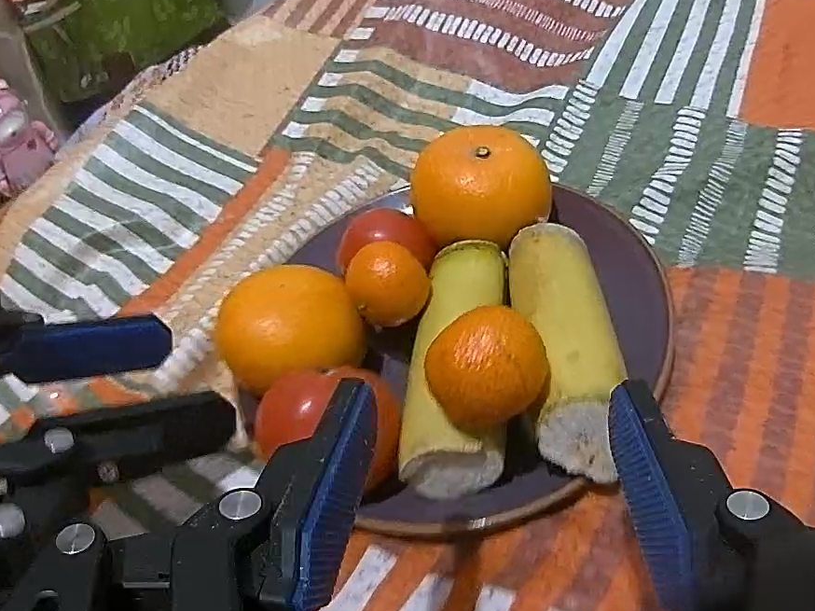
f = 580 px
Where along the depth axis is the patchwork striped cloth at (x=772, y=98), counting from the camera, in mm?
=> 326 millimeters.
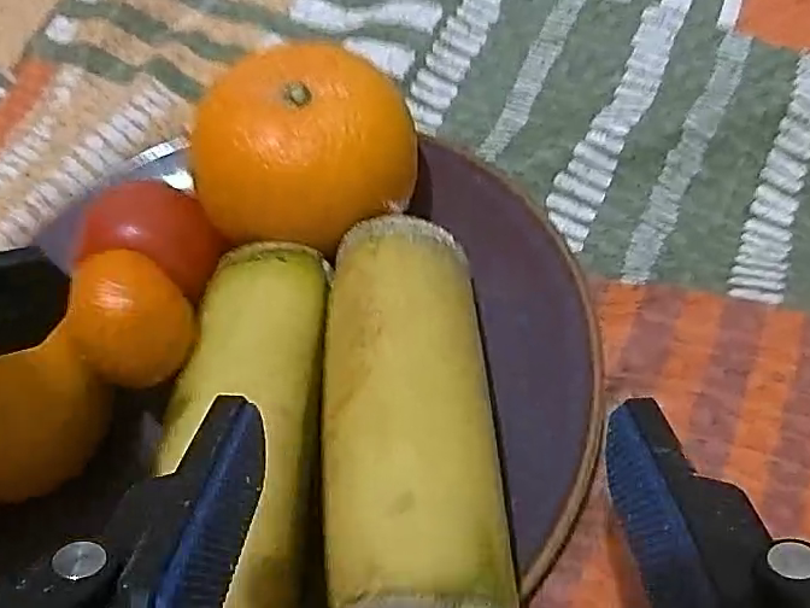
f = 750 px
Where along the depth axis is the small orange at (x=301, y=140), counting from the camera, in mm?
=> 190 millimeters.
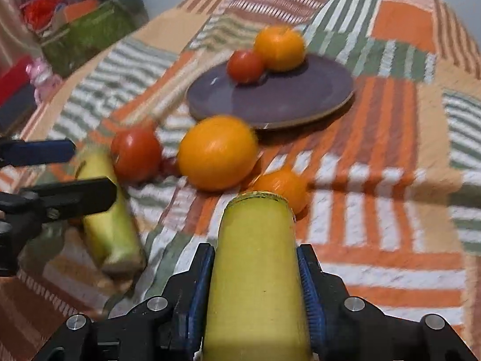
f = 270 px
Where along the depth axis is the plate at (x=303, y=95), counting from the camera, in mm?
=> 285 millimeters.
